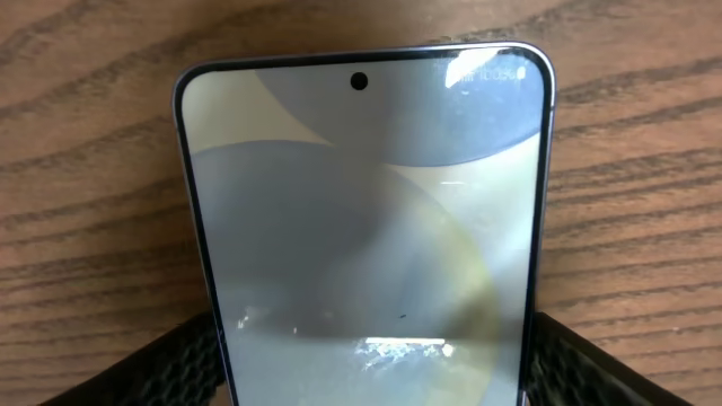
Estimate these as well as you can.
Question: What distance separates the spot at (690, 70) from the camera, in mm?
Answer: 78 millimeters

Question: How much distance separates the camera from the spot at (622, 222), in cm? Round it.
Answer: 9 centimeters

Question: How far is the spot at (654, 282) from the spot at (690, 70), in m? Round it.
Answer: 0.05 meters

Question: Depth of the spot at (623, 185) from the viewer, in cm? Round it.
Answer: 9 centimeters

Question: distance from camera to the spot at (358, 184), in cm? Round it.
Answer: 8 centimeters

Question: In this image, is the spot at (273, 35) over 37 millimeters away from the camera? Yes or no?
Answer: yes

